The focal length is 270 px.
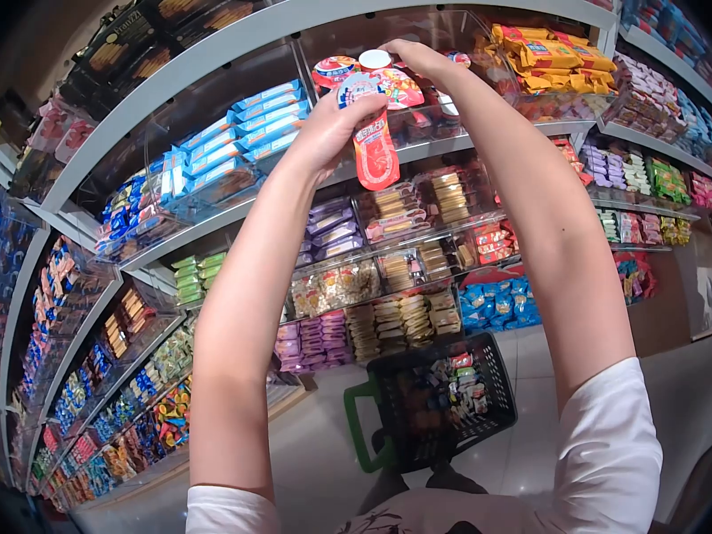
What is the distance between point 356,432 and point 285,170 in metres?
0.570

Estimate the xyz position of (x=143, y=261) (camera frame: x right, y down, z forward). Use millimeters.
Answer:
(-577, -17, 576)

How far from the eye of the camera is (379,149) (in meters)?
0.288

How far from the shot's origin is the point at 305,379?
4.510 feet

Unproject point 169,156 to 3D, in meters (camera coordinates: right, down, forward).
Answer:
(-0.338, -0.203, 0.383)

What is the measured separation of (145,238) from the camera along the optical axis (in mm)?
437

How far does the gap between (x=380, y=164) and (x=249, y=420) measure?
0.298m

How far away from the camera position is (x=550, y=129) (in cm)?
46.7

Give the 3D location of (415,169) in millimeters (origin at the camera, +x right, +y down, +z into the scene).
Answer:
(161, -265, 694)

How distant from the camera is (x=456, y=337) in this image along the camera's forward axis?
3.438ft

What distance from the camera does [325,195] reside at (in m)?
0.653

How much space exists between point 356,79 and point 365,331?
3.433 feet

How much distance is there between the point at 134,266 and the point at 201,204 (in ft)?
1.271

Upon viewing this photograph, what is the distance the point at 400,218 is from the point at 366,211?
99 millimetres

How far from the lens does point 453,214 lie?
0.610 meters

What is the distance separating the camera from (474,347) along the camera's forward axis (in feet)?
3.671

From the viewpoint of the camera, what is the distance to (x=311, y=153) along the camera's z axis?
23.7 cm
